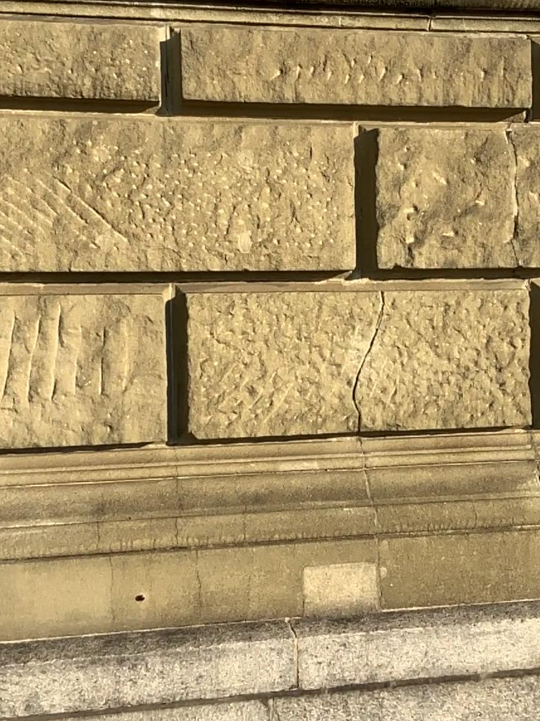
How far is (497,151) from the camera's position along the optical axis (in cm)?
328

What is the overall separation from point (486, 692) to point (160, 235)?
1656mm

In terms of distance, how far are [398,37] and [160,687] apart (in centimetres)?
204

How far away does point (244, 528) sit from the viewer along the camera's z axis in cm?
316

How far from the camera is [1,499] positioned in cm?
310

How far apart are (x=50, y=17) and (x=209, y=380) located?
1156mm

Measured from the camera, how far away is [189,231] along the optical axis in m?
3.14

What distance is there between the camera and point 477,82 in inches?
128

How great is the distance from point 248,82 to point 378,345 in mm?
891

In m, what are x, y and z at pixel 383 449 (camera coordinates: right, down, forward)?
(0.36, 0.28, 3.31)

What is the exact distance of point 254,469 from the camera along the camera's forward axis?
3.24 m

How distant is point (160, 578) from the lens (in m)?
3.09

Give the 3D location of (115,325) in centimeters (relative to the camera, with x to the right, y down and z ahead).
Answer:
(-45, -10, 313)

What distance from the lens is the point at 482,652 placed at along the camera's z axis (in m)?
3.08

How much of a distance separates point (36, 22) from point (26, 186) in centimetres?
48

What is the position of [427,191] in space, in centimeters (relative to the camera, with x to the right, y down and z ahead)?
(49, -53, 325)

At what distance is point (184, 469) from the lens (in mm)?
3213
